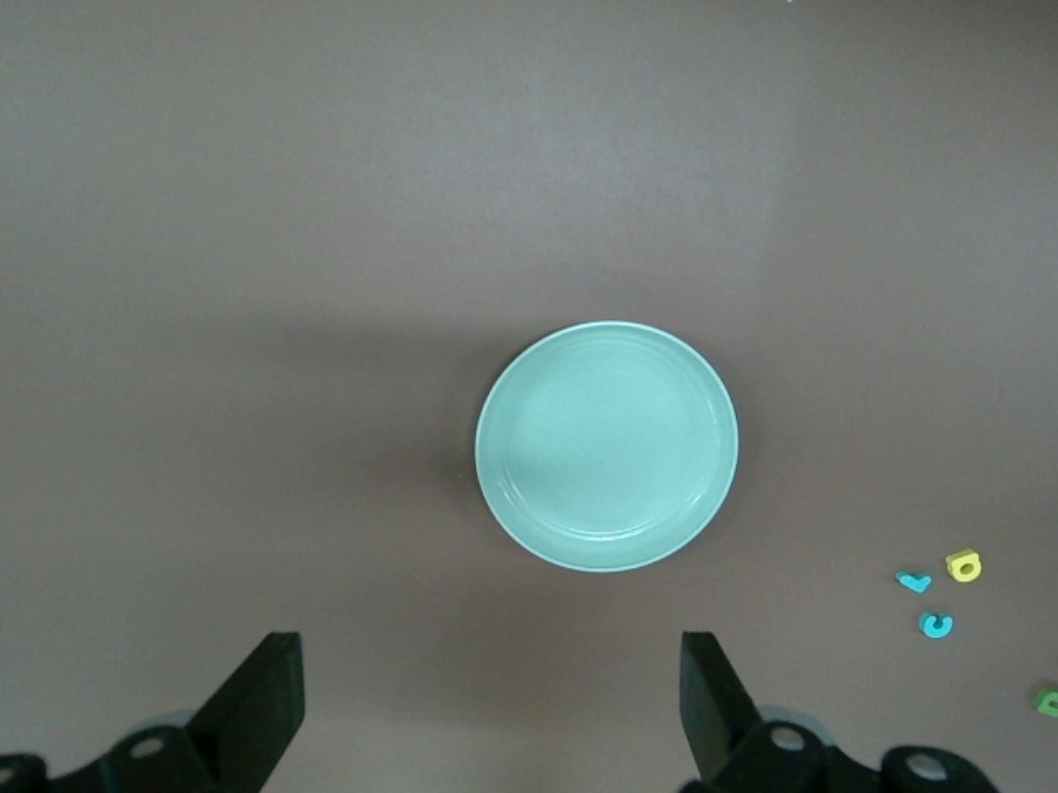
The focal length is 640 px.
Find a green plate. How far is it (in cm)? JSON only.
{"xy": [607, 450], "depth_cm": 49.9}
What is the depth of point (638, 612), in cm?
54.1
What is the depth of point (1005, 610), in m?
0.554
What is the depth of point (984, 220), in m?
0.471
